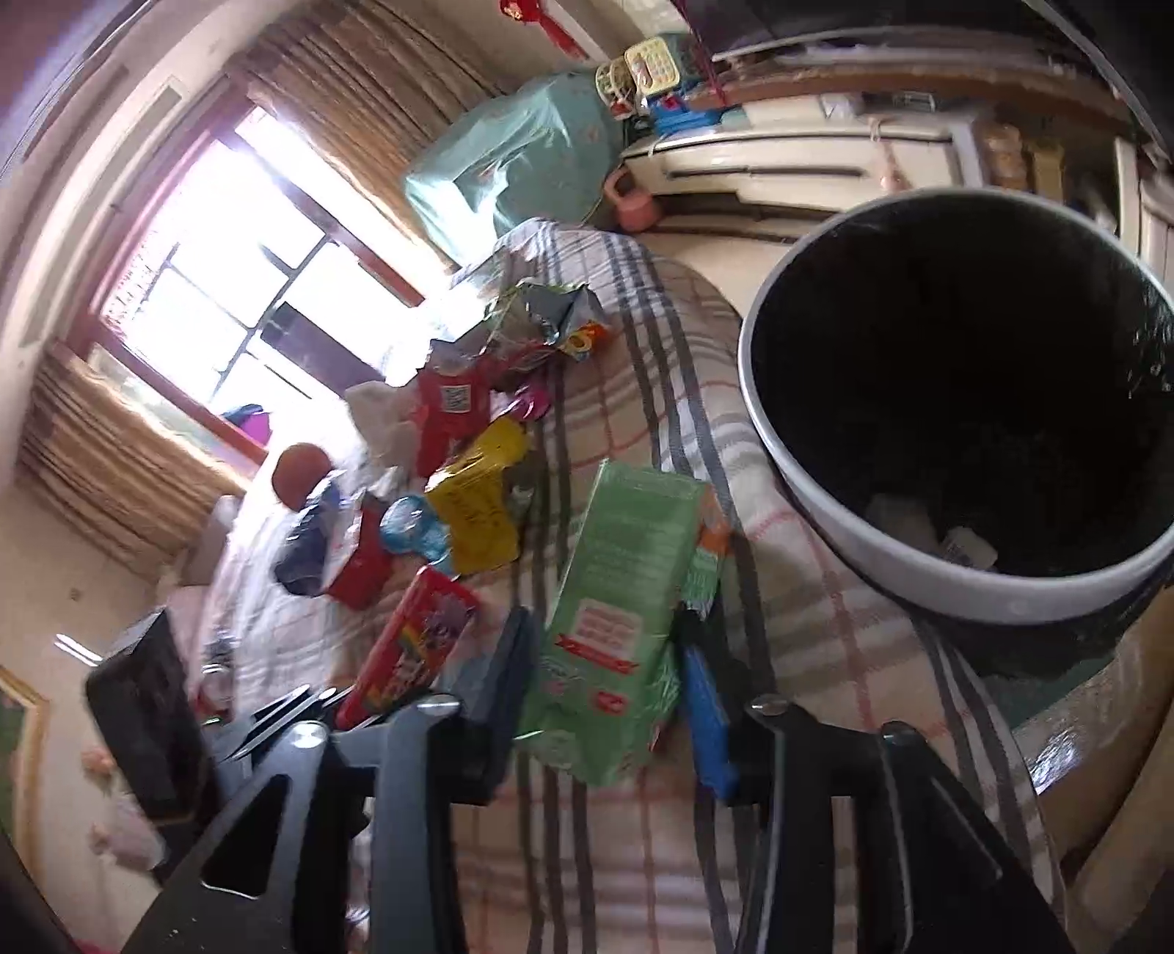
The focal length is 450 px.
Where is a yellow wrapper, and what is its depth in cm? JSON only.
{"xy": [467, 492], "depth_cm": 19.8}
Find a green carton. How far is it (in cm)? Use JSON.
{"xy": [601, 697], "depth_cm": 10.2}
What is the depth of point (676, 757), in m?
0.120
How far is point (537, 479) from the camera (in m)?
0.226
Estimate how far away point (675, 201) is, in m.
1.297
